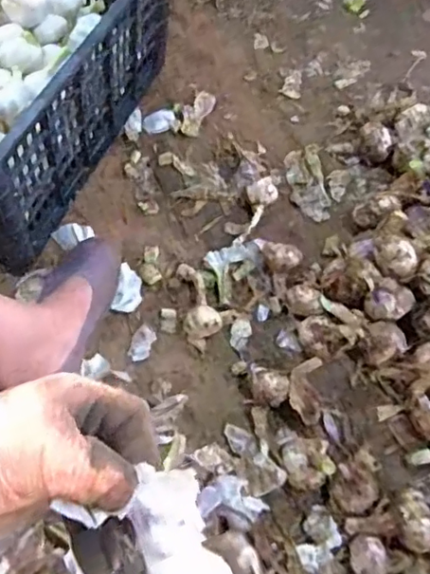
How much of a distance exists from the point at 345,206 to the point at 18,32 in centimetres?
50.3

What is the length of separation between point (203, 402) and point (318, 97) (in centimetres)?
50.9

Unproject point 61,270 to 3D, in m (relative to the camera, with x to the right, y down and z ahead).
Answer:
(-0.188, -0.020, 0.685)

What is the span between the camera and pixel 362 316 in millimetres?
711

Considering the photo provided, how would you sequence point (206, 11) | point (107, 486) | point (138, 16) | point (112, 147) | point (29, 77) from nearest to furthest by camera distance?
1. point (107, 486)
2. point (29, 77)
3. point (138, 16)
4. point (112, 147)
5. point (206, 11)

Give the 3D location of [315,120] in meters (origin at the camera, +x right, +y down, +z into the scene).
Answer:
(0.159, -0.264, 0.888)

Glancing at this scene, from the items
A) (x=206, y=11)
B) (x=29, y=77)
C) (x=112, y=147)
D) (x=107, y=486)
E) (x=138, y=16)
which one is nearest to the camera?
(x=107, y=486)

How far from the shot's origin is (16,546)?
54.3 cm

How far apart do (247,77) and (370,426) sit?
0.545 meters

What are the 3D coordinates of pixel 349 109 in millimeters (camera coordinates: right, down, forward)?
(211, -279, 885)

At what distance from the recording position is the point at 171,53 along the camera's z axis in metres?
0.879

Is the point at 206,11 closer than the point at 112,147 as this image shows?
No

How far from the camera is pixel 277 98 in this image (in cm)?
89.3

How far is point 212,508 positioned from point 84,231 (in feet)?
1.169

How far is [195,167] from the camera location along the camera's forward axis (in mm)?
808

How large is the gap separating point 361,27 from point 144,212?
53.2cm

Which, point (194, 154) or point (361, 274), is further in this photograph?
point (194, 154)

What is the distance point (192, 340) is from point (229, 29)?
0.587 m

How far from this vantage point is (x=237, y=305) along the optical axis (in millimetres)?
736

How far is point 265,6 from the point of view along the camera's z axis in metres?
0.985

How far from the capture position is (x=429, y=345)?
0.687 meters

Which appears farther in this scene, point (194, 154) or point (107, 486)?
point (194, 154)

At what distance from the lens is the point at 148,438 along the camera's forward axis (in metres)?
0.312
